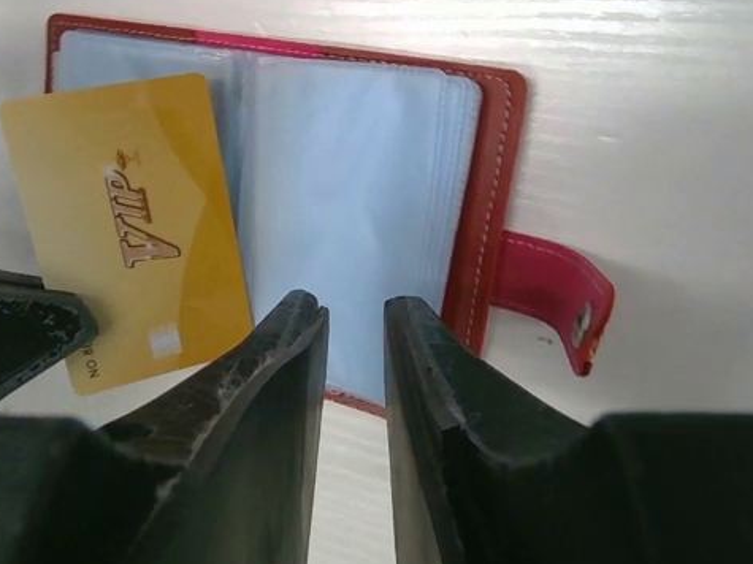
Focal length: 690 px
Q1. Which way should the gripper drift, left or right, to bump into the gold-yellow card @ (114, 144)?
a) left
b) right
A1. a)

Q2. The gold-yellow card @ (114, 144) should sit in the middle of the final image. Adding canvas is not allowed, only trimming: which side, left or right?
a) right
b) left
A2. a)

